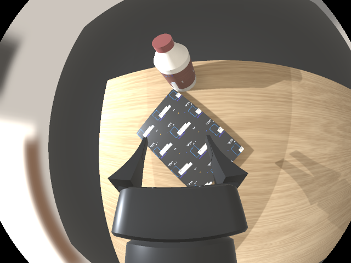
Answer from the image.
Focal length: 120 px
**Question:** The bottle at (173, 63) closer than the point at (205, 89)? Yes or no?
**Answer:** yes

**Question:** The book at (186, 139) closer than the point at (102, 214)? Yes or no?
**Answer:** yes

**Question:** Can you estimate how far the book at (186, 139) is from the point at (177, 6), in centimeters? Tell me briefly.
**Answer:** Measured point to point, the point at (177, 6) and the book at (186, 139) are 251.3 centimeters apart.

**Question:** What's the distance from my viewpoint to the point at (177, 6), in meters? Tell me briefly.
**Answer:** Measured from the camera, the point at (177, 6) is 1.370 meters away.

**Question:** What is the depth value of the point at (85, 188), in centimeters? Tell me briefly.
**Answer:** Along the camera's viewing axis, the point at (85, 188) is 156.2 centimeters out.

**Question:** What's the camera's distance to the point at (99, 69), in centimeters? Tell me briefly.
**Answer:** In this image, the depth of the point at (99, 69) is roughly 169.7 centimeters.

